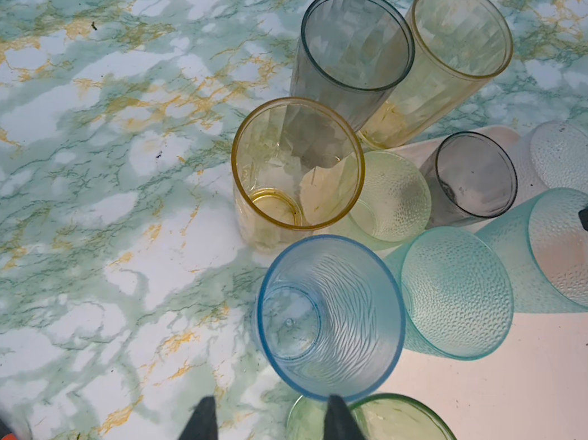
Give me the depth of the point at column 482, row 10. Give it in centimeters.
30 centimeters.

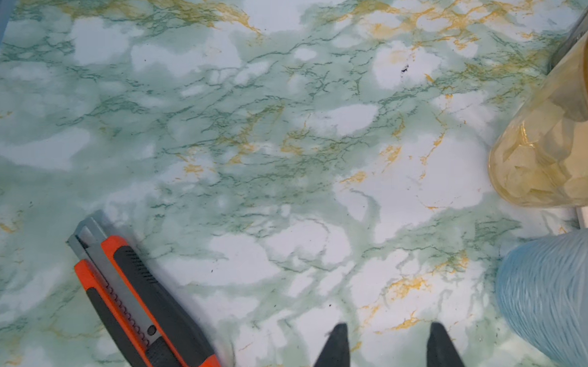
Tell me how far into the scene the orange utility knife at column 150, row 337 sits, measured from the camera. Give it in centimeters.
25 centimeters.

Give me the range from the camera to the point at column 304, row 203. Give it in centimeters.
26 centimeters.

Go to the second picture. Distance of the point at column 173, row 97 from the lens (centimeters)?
29 centimeters.

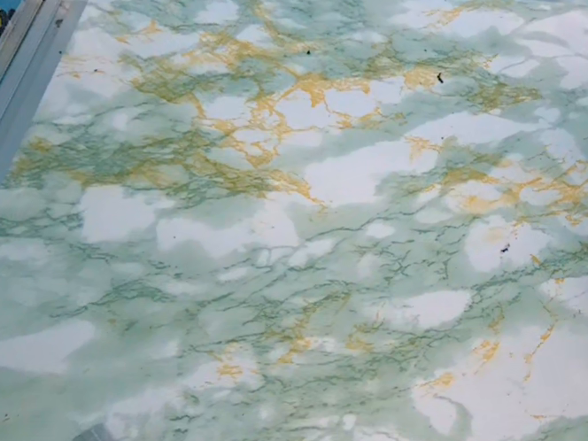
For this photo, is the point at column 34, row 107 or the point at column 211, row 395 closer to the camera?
The point at column 211, row 395.

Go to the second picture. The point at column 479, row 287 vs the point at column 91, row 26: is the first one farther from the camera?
No.

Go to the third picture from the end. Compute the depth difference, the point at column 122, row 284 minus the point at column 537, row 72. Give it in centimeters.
-16 centimeters.

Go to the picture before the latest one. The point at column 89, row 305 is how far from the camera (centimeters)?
27 centimeters.

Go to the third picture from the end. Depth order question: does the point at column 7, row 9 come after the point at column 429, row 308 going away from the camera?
Yes.

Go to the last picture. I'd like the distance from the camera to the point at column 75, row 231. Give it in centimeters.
46 centimeters.

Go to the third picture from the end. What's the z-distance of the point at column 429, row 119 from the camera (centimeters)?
33 centimeters.

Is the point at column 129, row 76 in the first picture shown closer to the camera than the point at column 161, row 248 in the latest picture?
Yes.

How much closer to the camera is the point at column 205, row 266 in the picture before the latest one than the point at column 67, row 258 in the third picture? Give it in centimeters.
18 centimeters.

